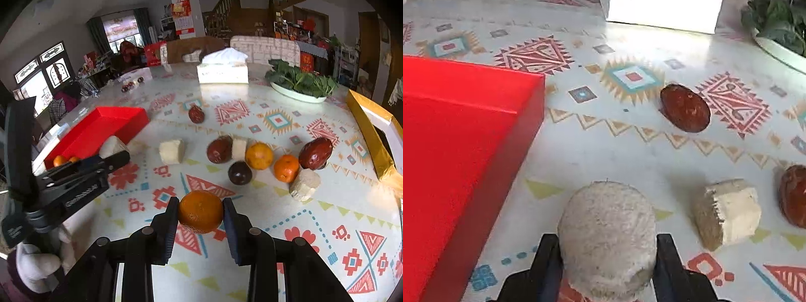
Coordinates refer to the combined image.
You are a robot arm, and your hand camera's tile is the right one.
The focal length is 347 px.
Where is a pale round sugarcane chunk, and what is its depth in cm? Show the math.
Position in the image: (607, 239)
Edges: (557, 235), (656, 250)
Span in the image = sqrt((656 - 557)^2 + (250 - 235)^2) = 100 px
Real span ≈ 3.1 cm
Distance = focal length * real span / span in the image = 347 * 3.1 / 100 = 10.8 cm
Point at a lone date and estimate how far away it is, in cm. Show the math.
Position in the image: (685, 108)
Edges: (674, 125), (694, 91)
Span in the image = sqrt((694 - 674)^2 + (125 - 91)^2) = 39 px
Real span ≈ 2.8 cm
Distance = focal length * real span / span in the image = 347 * 2.8 / 39 = 24.9 cm
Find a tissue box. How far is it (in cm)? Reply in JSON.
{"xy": [660, 0], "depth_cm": 36.8}
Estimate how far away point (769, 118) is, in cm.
27.8
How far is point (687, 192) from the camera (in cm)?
20.0
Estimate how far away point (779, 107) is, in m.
0.295
